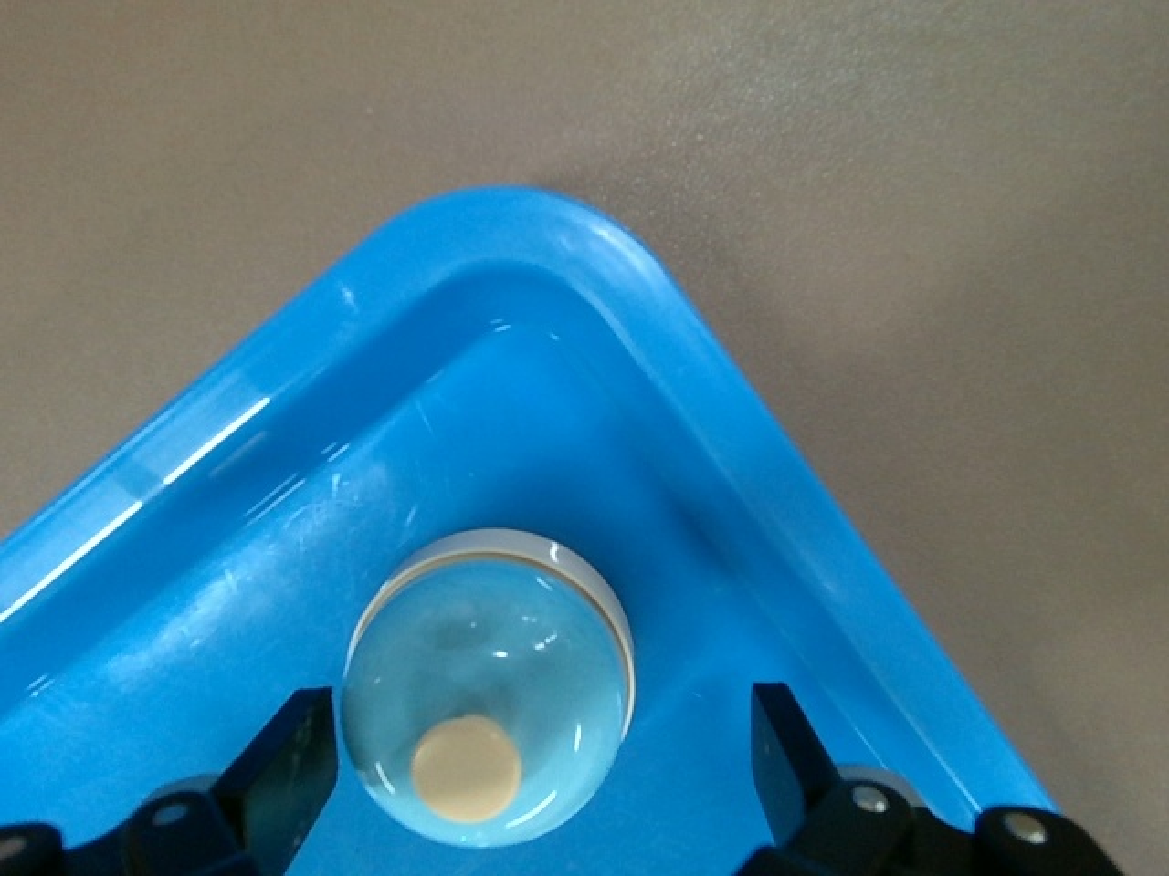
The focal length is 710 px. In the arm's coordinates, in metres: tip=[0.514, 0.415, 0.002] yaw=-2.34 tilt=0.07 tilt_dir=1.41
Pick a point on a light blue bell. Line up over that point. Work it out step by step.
Light blue bell: pixel (490, 687)
Where the gripper would land: (541, 697)
Offset right in the image ≈ -0.006 m
Offset up in the image ≈ 0.019 m
Image right, in the arm's axes = (cos(yaw), sin(yaw)) = (cos(-2.34), sin(-2.34)) = (-0.696, -0.718)
Image up, in the arm's axes = (-sin(yaw), cos(yaw)) = (0.718, -0.696)
Move = offset right * image right + offset up * image up = -0.006 * (-0.696, -0.718) + 0.019 * (0.718, -0.696) = (0.018, -0.009) m
Goal = tip + move = (0.514, 0.415) + (0.018, -0.009) = (0.532, 0.406) m
Length of the move = sqrt(0.018^2 + (-0.009)^2) = 0.02012 m
Lined up to begin with (within 0.02 m)? 0.02012 >= 0.02, so no
